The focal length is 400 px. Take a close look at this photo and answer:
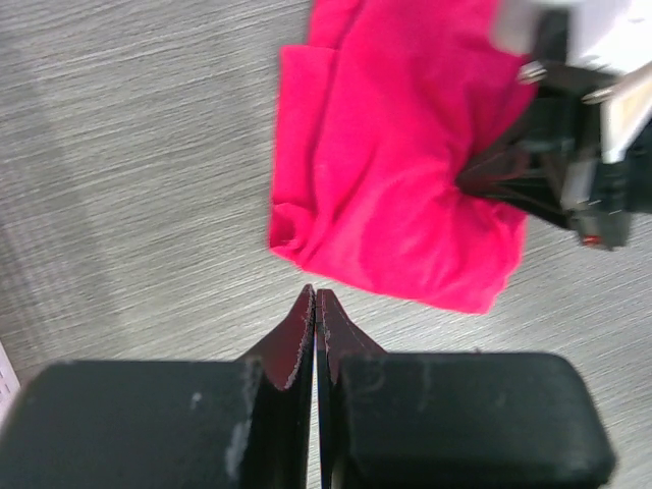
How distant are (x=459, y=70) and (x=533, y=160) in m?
0.101

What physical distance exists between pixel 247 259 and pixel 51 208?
0.415ft

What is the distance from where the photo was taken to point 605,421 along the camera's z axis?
0.329 metres

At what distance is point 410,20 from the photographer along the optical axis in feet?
0.809

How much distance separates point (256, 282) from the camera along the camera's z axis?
27.5 centimetres

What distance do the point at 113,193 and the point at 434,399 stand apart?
27.0 cm

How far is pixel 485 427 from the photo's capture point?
3.1 centimetres

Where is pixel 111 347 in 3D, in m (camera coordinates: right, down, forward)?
(-0.144, 0.068, 0.265)

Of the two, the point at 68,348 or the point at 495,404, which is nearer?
the point at 495,404

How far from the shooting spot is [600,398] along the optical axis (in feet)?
1.071

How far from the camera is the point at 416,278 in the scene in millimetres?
249

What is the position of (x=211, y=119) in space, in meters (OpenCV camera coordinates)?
(-0.075, -0.083, 0.259)

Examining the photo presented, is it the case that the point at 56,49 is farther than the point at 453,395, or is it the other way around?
the point at 56,49

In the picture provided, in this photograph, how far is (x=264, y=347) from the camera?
90 millimetres

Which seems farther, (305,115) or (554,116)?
(305,115)

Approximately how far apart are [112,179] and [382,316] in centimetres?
20.4

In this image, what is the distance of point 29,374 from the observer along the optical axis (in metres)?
0.259
